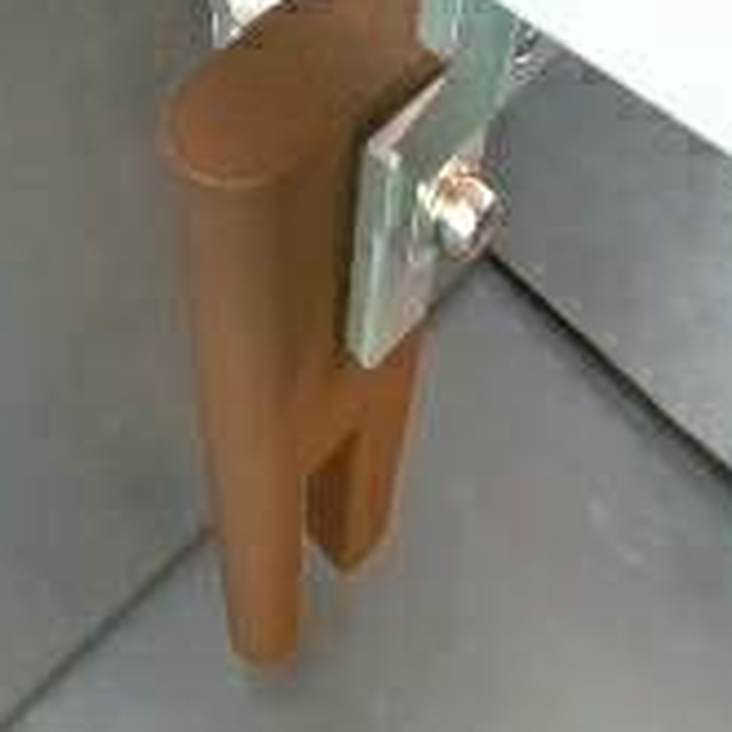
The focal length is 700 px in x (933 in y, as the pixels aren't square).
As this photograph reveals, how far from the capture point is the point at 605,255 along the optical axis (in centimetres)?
36.0

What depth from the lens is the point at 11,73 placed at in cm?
23.9

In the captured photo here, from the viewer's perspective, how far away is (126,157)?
0.873 ft

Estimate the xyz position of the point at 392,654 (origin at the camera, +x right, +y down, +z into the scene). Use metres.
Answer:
(0.011, 0.089, 0.285)

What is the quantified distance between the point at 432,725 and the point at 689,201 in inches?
8.54

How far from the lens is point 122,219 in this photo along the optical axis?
266mm

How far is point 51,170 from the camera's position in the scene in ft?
0.818

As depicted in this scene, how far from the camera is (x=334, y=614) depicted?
0.291 meters

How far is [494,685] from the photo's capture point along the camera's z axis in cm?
28.4

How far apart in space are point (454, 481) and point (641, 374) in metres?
0.101

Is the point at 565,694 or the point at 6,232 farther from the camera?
the point at 565,694

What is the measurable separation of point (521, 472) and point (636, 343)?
0.076m

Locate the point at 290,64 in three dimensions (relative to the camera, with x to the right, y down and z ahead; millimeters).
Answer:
(-13, -40, 123)

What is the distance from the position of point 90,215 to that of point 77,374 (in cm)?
4.6

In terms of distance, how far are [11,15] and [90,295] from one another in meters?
0.080

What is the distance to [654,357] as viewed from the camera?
34.8 cm

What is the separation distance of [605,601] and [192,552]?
17.8cm

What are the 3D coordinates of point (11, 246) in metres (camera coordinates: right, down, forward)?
(-0.129, -0.033, 0.242)

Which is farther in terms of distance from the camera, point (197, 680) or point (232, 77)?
point (197, 680)

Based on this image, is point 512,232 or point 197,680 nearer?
point 197,680

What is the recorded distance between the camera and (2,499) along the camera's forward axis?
243mm

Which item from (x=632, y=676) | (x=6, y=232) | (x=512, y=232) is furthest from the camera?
(x=512, y=232)

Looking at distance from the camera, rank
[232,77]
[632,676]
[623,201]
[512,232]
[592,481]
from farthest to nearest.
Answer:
1. [512,232]
2. [623,201]
3. [592,481]
4. [632,676]
5. [232,77]
